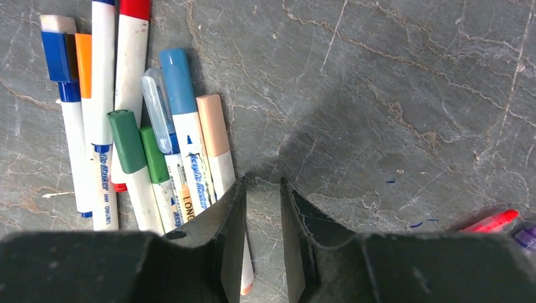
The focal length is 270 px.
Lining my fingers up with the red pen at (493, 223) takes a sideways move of 120 millimeters right.
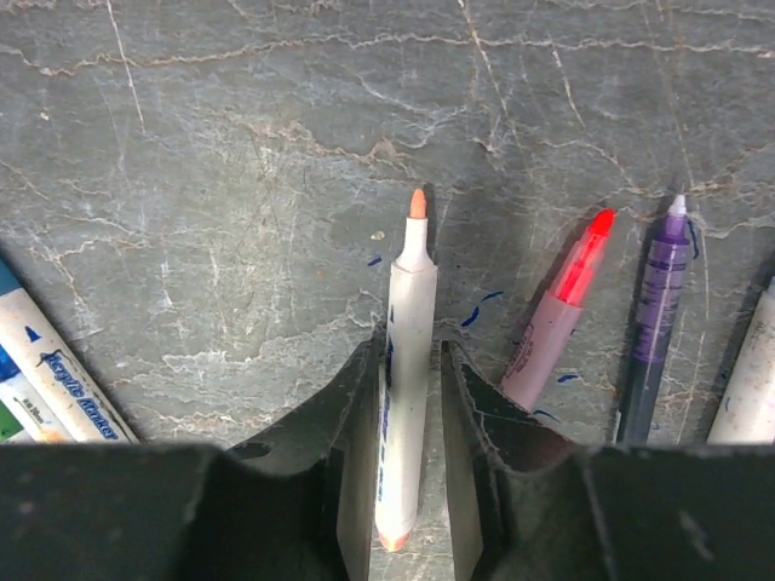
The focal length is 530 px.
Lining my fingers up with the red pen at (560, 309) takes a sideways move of 39 millimeters right.
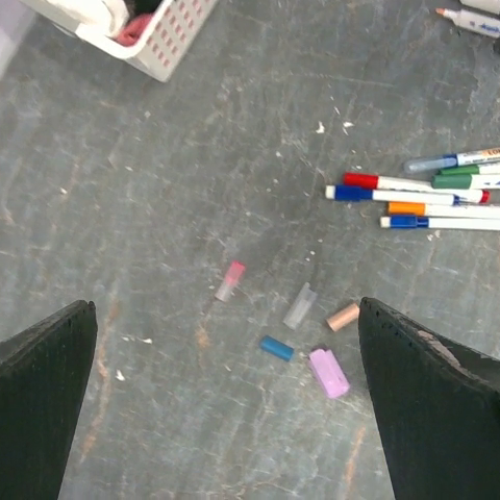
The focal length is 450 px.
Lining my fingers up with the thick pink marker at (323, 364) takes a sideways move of 84 millimeters right.
